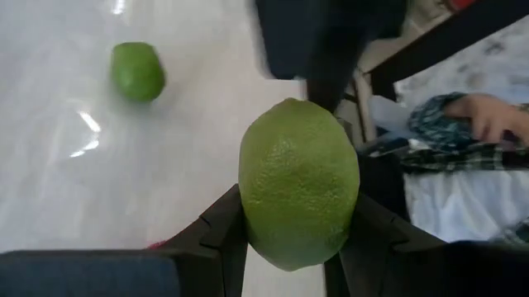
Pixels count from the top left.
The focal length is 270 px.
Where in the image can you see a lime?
(x=299, y=183)
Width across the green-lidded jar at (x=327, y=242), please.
I can't find the green-lidded jar in this picture.
